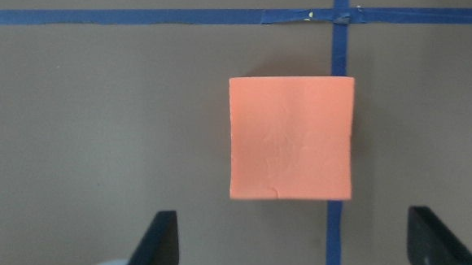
### I'm about to grab the orange block. How wide is it? Roughly is fine.
6 cm.

